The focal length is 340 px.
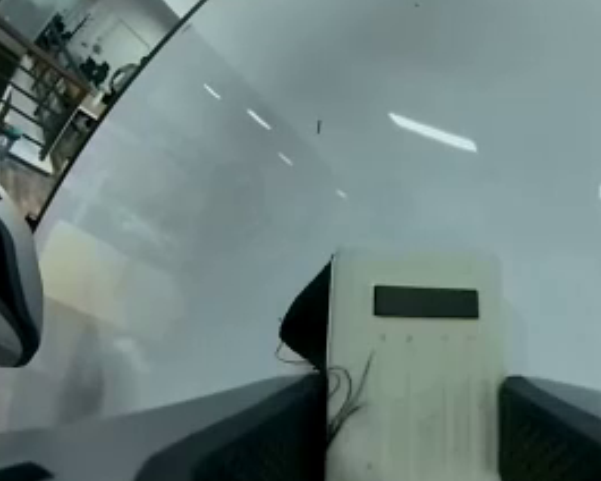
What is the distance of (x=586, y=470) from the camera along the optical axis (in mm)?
46

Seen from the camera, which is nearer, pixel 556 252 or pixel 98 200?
pixel 556 252

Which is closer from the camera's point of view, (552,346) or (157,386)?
(552,346)

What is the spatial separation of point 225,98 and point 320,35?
0.095 meters

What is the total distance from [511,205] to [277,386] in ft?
0.368

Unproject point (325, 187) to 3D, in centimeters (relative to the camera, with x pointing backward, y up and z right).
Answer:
(-18.5, 2.9, 1.3)

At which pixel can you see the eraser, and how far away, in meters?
(409,404), 0.088 meters

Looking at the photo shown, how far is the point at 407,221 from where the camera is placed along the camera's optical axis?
150 millimetres

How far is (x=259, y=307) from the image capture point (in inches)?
7.16

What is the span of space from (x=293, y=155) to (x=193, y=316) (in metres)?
0.112

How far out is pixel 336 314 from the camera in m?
0.100

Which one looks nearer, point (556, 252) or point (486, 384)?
point (486, 384)

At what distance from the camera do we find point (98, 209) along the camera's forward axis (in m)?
0.354

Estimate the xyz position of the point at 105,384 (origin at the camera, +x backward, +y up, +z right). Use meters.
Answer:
(-0.241, -0.102, -0.144)

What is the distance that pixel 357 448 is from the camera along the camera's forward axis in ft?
0.289

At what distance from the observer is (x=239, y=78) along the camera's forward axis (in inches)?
11.35

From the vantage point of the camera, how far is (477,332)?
0.085 meters

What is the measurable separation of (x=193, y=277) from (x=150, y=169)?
14.5 centimetres
